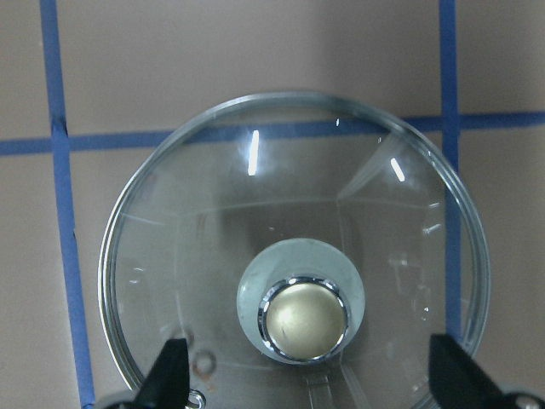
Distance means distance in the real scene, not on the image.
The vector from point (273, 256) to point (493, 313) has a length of 0.155 meters.
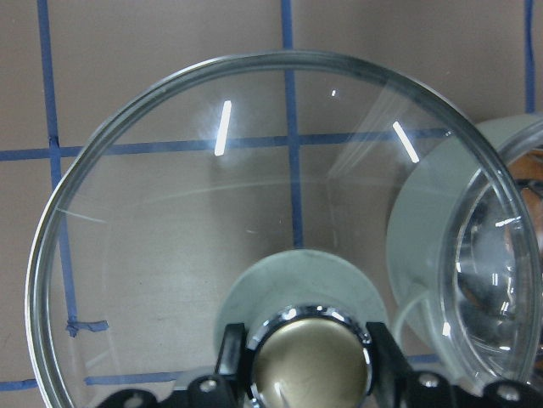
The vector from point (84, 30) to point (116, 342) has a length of 0.317 meters.
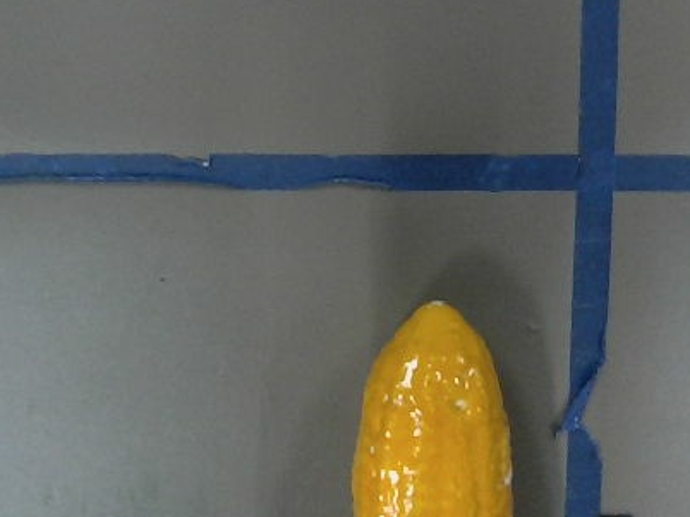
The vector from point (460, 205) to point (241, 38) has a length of 0.075 meters.
